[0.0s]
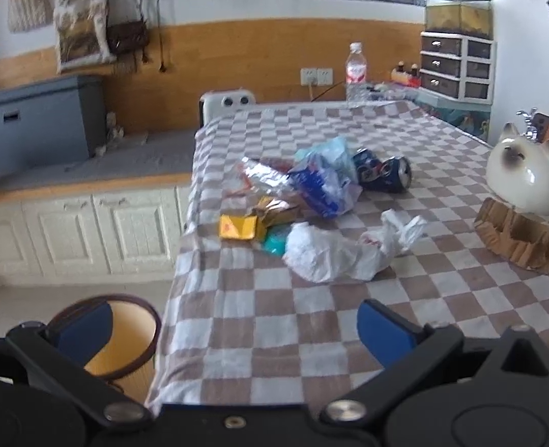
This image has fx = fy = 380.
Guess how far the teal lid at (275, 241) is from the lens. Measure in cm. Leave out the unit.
43.7
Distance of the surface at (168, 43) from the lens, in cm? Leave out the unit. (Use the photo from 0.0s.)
166.2
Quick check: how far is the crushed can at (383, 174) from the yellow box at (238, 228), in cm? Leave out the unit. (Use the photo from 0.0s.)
26.1
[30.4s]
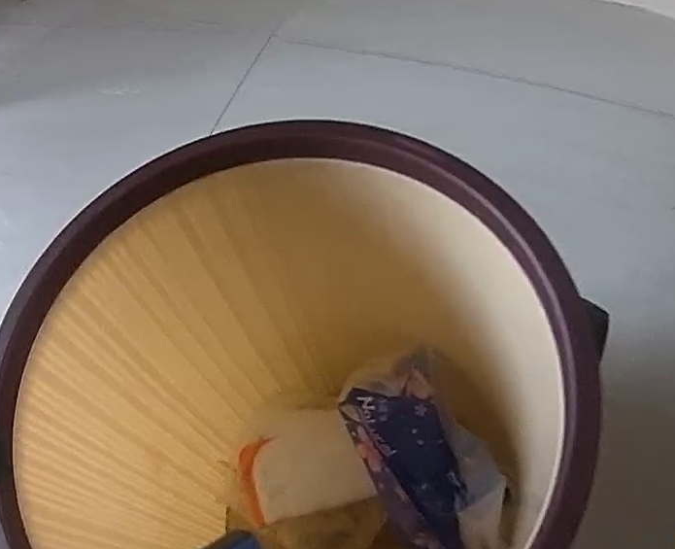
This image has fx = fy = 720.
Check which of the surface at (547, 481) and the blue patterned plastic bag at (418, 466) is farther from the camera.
blue patterned plastic bag at (418, 466)
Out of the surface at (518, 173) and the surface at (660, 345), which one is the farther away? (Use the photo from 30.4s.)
surface at (518, 173)
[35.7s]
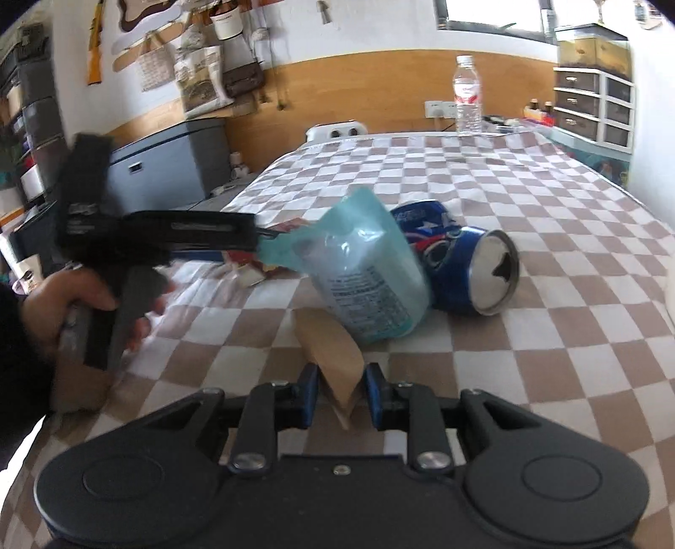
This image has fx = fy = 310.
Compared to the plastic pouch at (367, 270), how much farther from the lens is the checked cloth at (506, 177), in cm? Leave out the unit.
27.1
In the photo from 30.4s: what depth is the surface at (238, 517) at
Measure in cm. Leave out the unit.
48.0
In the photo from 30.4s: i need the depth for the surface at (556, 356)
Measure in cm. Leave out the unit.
25.6
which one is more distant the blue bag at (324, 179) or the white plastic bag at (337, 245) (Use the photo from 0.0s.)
blue bag
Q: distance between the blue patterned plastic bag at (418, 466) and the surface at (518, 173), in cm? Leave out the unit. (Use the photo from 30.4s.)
57.9
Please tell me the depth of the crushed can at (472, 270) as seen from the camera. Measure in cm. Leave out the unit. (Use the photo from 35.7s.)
16.9
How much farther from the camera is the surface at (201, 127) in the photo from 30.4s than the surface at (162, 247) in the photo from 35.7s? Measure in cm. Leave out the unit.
85.8
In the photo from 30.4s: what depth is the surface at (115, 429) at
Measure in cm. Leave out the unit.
35.8
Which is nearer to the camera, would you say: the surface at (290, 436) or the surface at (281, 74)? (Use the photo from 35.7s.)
surface at (290, 436)
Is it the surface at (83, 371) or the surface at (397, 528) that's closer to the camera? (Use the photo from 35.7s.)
surface at (397, 528)
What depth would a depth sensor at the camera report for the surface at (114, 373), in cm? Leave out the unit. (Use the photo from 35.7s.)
17.1
